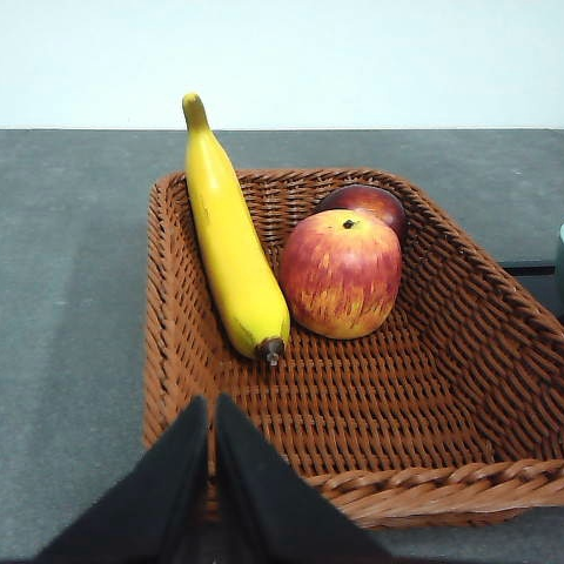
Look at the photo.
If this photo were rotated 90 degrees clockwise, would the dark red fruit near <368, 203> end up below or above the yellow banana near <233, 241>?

Below

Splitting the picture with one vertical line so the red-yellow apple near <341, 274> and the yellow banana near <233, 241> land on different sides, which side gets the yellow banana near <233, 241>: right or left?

Left

